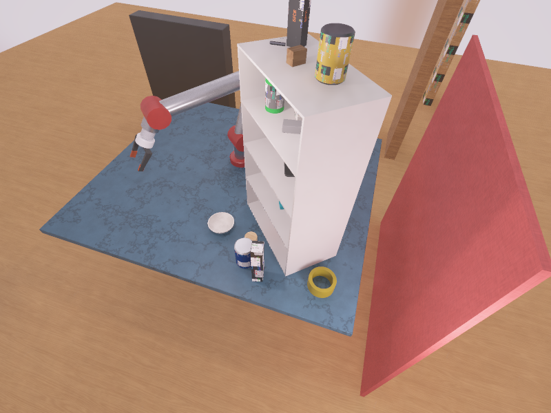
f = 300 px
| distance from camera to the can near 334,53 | 642 mm |
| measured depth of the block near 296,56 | 739 mm |
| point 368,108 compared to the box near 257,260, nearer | point 368,108 |
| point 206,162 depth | 1540 mm |
